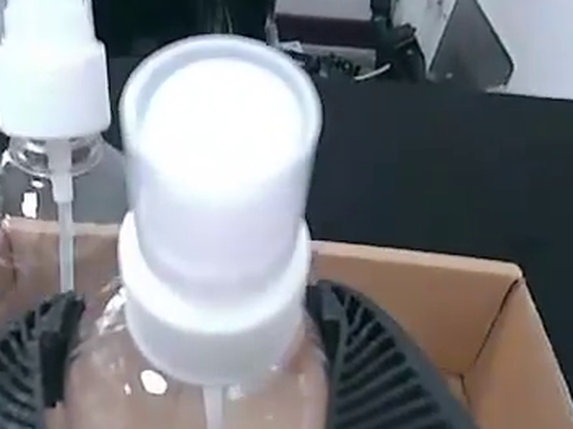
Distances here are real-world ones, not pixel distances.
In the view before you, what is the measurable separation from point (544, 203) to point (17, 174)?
222 mm

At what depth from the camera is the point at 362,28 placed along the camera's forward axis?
147.5 centimetres

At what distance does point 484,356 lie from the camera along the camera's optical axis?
237 mm

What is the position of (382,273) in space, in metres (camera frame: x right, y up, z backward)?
(0.028, -0.017, -0.221)

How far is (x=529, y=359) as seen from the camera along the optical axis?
0.210 m

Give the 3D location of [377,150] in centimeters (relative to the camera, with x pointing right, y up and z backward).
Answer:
(3.8, 2.7, -31.0)

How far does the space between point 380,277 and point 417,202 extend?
80 mm

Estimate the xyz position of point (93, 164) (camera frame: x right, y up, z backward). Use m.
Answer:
(-0.040, 0.010, -0.152)

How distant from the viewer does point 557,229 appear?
297 millimetres

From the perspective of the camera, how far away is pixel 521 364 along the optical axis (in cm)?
21.3

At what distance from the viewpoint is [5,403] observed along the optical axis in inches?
3.80

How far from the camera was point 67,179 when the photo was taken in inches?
5.87

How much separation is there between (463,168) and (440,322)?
0.318 ft

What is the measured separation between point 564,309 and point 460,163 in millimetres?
73

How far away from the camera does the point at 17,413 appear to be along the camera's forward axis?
0.095 metres

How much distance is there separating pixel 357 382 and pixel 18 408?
4.5 centimetres

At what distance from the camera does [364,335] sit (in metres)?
0.113
